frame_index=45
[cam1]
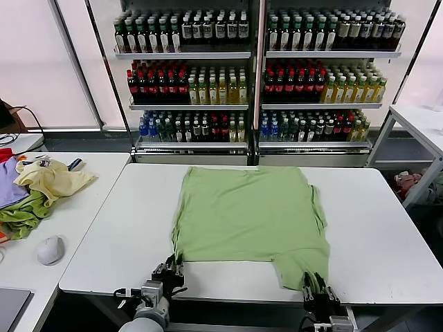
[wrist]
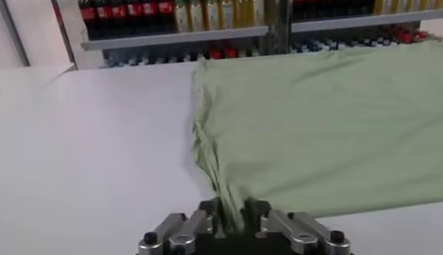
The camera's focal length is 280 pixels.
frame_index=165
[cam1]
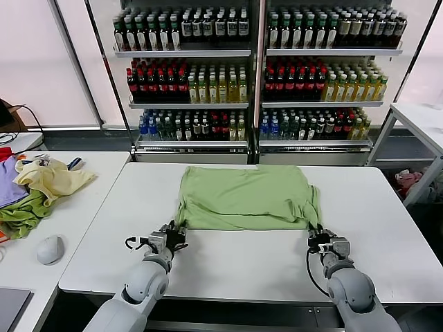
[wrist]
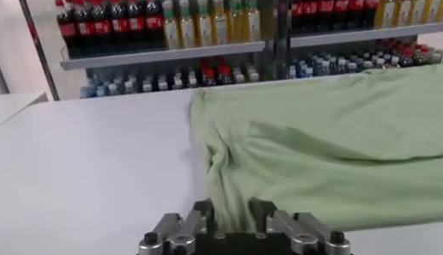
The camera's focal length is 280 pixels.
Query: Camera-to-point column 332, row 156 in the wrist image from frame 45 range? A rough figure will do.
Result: Approximately 27 cm.
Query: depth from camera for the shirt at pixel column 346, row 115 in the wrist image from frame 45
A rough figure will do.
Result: Approximately 33 cm.
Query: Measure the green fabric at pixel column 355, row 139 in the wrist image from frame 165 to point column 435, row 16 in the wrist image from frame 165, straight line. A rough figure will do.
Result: That's roughly 142 cm.
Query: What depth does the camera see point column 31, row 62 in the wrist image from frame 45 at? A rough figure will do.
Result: Depth: 203 cm.
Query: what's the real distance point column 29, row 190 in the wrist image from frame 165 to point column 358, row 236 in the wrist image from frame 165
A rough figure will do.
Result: Around 30 cm.
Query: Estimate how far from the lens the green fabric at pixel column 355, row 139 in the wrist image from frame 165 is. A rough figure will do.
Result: Looks like 32 cm.
